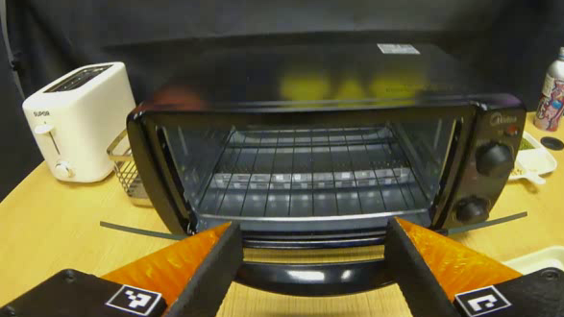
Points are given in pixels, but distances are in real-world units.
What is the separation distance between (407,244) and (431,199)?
0.175 metres

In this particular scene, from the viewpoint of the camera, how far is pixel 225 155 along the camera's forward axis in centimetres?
39.7

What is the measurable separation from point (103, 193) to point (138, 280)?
0.377m

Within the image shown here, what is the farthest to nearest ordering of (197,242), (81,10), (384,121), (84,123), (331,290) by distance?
(81,10) > (84,123) > (384,121) > (331,290) > (197,242)

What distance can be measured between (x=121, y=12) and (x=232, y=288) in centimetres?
60.2

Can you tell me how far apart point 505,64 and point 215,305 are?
0.732m

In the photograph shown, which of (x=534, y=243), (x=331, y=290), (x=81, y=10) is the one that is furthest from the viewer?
(x=81, y=10)

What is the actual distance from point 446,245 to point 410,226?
0.025 metres

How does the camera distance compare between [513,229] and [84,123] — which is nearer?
[513,229]

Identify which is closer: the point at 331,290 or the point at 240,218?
the point at 331,290

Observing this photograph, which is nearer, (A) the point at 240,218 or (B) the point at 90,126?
(A) the point at 240,218

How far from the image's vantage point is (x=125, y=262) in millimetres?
304

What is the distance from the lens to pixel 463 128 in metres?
0.201

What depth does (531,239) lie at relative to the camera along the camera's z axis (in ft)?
0.836

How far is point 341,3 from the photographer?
1.625 feet

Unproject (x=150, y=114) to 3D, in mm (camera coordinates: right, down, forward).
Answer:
(-101, -33, 217)

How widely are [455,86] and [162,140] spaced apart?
0.244 meters

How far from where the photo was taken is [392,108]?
194 millimetres

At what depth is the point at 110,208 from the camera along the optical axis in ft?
1.250

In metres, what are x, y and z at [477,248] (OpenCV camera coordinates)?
(0.200, 0.122, 0.271)

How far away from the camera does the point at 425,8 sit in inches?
19.07

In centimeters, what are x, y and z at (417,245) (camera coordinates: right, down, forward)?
(5.7, 4.6, 12.1)

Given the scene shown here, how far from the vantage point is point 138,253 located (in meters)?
0.317
